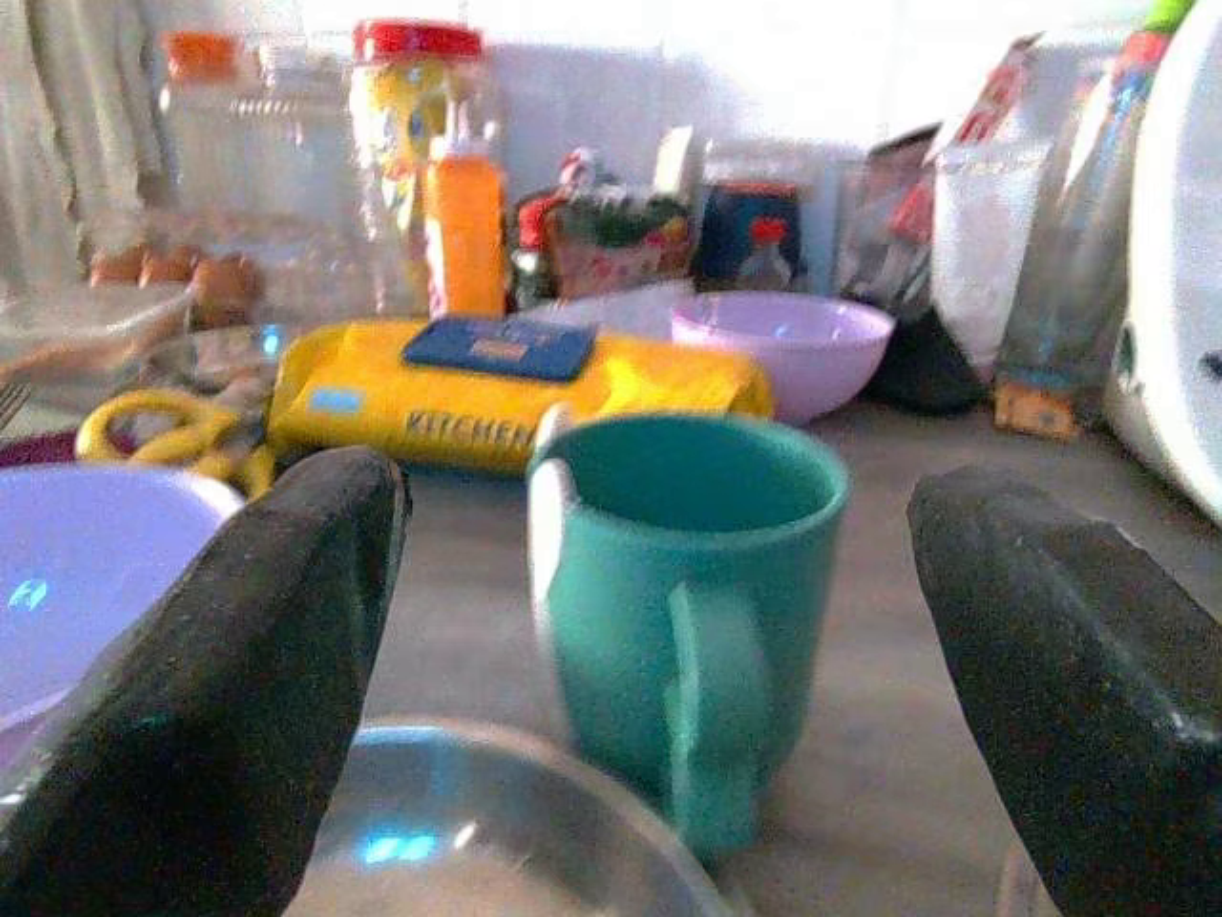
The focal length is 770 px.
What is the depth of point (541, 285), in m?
0.568
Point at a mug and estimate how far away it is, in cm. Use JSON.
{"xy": [678, 585], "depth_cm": 16.7}
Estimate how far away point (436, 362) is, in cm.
39.0
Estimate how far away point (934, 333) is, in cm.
49.6
